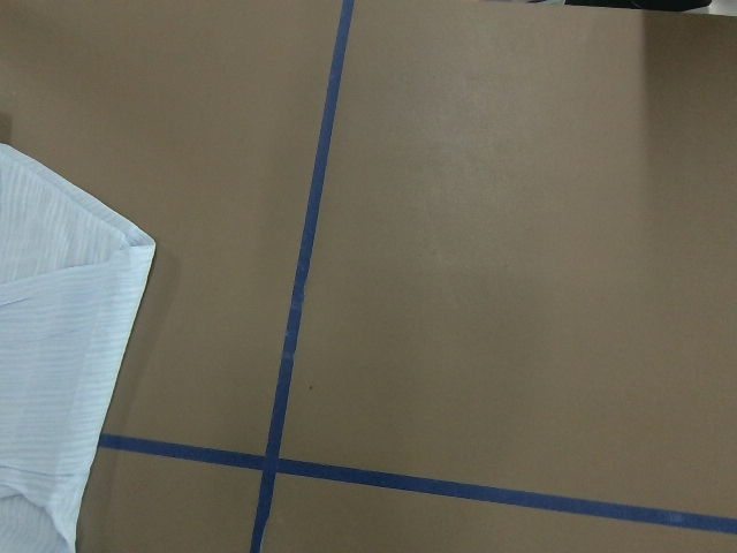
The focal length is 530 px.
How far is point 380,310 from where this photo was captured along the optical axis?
1.332 feet

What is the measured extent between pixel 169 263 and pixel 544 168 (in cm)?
30.9

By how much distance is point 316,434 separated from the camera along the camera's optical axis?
1.271 ft

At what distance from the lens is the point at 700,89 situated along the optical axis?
1.417ft

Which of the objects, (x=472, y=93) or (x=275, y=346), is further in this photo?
(x=472, y=93)

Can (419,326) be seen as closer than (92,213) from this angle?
Yes

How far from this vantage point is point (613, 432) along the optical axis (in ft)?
1.23

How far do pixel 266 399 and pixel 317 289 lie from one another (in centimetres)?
9.0

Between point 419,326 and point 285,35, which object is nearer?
point 419,326

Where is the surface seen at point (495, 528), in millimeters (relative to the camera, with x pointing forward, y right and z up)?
(365, 86, -174)

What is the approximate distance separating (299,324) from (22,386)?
0.22 m

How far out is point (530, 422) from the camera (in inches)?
14.96

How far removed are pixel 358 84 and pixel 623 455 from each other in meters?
0.35

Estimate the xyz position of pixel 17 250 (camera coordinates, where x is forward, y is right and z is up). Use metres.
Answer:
(0.439, -0.291, 0.020)

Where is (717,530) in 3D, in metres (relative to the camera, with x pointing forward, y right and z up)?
(0.356, 0.235, -0.172)

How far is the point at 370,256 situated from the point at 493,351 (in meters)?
0.12

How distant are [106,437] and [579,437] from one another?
34.6 cm

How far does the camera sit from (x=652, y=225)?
16.07 inches

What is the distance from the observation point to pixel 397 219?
16.63 inches

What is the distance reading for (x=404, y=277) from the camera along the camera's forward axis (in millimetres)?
411

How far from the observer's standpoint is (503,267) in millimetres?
408
